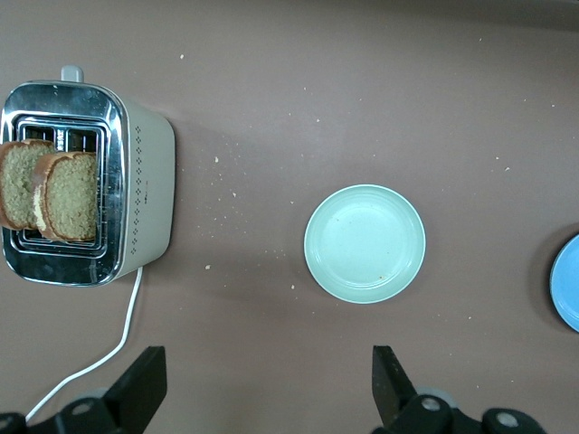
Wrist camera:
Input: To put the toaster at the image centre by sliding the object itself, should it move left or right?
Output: right
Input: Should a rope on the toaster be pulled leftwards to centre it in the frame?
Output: no
